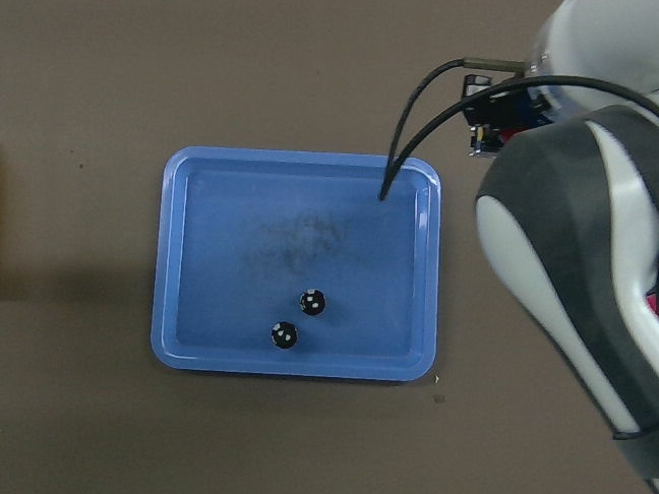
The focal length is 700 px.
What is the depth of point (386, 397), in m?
0.836
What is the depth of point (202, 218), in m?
0.856
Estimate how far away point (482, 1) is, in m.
0.888
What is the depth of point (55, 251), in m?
0.852
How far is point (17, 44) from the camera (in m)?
0.882
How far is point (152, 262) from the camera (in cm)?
85.3
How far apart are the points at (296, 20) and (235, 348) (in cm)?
41.7
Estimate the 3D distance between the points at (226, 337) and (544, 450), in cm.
40.0
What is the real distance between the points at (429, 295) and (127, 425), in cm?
39.3
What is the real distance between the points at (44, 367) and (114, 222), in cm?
19.3
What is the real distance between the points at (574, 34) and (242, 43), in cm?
62.3
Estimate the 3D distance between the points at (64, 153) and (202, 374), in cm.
32.4
